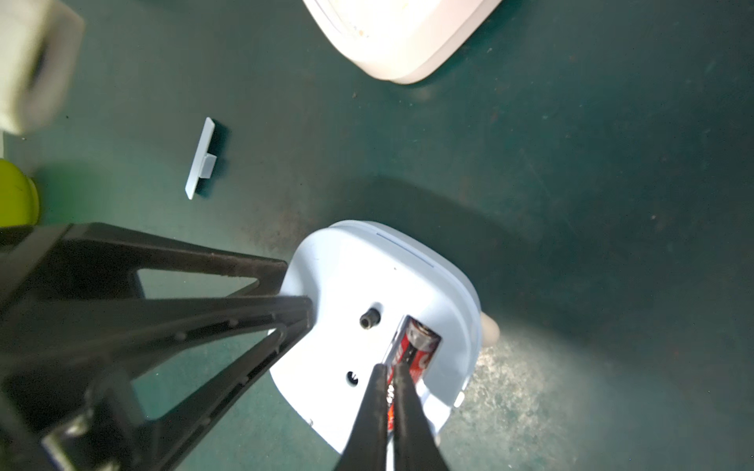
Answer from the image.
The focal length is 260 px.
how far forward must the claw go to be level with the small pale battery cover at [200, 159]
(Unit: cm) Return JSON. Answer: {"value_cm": 13}
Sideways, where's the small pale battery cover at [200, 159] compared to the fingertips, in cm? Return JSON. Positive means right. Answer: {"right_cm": -14}
